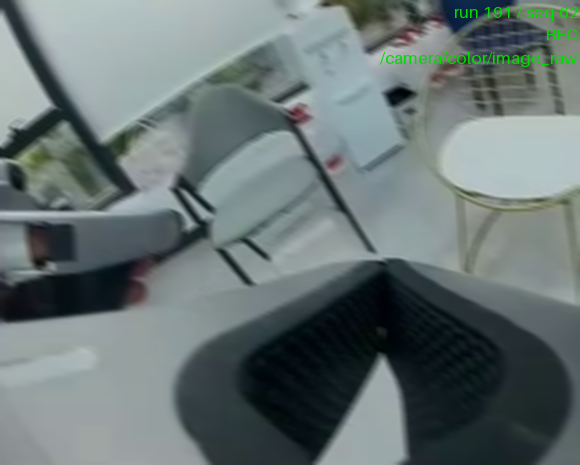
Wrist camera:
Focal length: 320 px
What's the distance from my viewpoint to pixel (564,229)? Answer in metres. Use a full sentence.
From where the picture was taken, pixel (564,229) is about 0.87m away.

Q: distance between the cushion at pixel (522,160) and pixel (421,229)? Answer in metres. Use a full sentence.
The actual distance between the cushion at pixel (522,160) and pixel (421,229) is close to 0.66m.

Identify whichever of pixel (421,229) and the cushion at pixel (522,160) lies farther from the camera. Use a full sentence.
Of the two, pixel (421,229) and the cushion at pixel (522,160), the farther is pixel (421,229).

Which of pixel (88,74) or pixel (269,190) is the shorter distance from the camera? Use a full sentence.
Weighing pixel (88,74) against pixel (269,190) for camera distance, the nearer is pixel (269,190).

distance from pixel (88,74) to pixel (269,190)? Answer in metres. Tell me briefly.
Straight-line distance, pixel (88,74) to pixel (269,190): 1.47m.

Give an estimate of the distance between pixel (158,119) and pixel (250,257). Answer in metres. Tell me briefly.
Measured in 3D, the distance from pixel (158,119) to pixel (250,257) is 1.06m.

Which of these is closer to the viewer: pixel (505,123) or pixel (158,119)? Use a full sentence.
In this photo, of pixel (505,123) and pixel (158,119), the one closer to the camera is pixel (505,123).

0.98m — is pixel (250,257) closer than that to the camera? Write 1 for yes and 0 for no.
0

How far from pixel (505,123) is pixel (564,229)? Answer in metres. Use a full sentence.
The segment joining pixel (564,229) and pixel (505,123) has a length of 0.48m.

